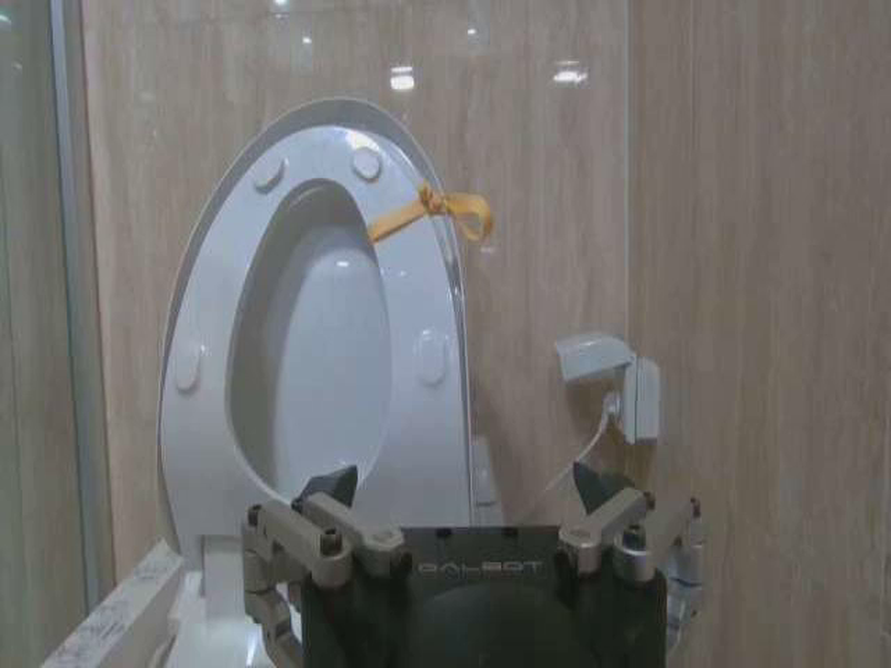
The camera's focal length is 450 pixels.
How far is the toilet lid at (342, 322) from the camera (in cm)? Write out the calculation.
Real size ≈ 33.9 cm
Edges: (167, 334), (461, 315)
Size in the image = √((461 − 167)² + (334 − 315)²) = 295 px
Distance from the camera = focal length × real size / size in the image = 450 × 33.9 / 295 = 51.7 cm
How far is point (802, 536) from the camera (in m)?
0.39
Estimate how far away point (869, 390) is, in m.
0.32
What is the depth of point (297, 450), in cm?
55.8
